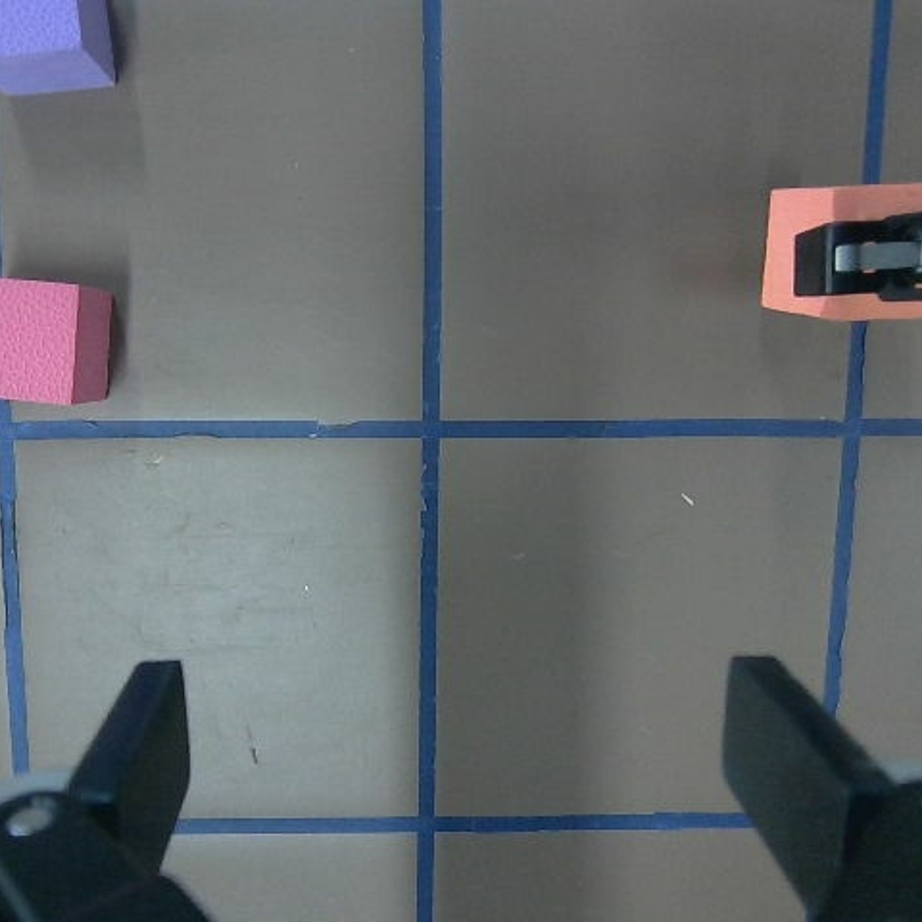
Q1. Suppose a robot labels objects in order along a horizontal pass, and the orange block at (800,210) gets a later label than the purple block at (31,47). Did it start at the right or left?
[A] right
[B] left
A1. [B]

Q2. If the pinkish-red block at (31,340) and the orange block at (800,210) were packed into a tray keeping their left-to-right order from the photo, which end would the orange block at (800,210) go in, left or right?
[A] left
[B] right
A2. [B]

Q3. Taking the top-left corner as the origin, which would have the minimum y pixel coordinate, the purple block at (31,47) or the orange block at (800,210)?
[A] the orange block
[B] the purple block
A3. [B]

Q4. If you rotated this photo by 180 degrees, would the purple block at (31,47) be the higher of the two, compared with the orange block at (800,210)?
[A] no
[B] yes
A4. [A]

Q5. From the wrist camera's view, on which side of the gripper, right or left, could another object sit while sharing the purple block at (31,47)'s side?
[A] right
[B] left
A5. [B]

